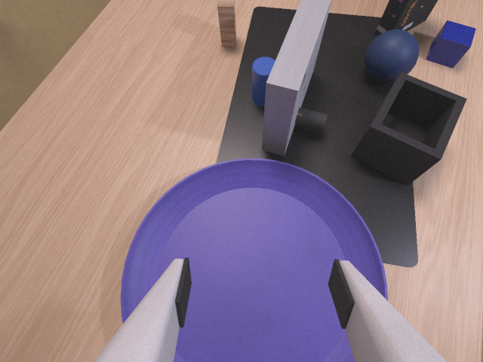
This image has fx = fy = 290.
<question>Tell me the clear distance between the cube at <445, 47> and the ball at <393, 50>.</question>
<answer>39mm.</answer>
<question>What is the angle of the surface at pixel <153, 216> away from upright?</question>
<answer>48 degrees.</answer>
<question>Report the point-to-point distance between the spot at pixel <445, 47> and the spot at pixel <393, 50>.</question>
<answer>94mm.</answer>
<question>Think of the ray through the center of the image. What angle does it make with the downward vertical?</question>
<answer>24 degrees.</answer>
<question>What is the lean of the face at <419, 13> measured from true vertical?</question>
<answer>0 degrees.</answer>
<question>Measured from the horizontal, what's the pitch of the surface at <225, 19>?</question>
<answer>90 degrees.</answer>
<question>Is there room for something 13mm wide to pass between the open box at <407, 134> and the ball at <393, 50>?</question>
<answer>Yes.</answer>
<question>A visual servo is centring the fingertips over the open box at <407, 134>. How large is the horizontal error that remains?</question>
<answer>219mm.</answer>
